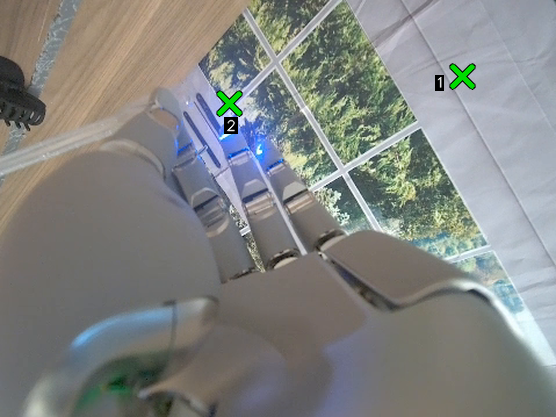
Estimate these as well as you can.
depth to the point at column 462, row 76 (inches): 14.9
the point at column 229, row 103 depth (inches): 18.6
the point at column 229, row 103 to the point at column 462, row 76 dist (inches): 13.2
